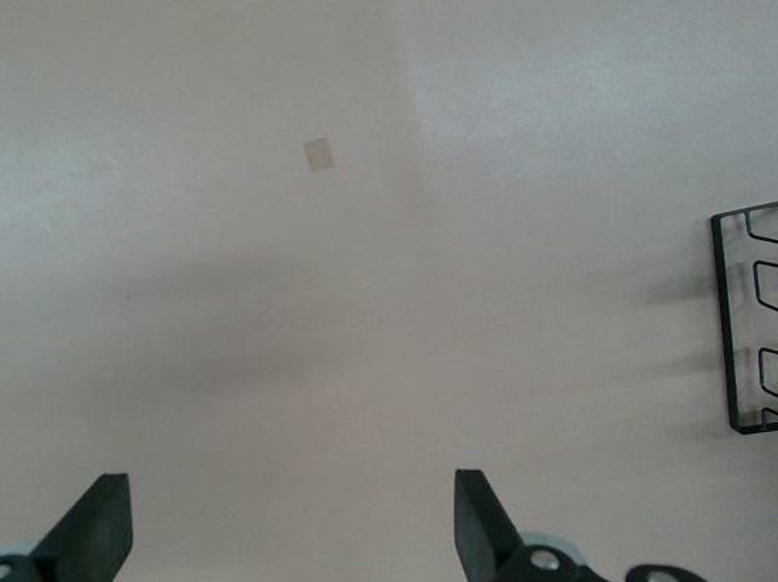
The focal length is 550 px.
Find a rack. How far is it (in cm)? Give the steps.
Pixel: (746, 325)
Edge pixels: (744, 209), (744, 434)
Apparent span = 434 - 209 = 225 px
Physical span ≈ 22.9 cm
Distance = focal length × physical span / apparent span = 550 × 22.9 / 225 = 56.0 cm
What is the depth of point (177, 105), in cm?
53.9
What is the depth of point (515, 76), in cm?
51.2
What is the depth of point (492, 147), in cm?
52.4
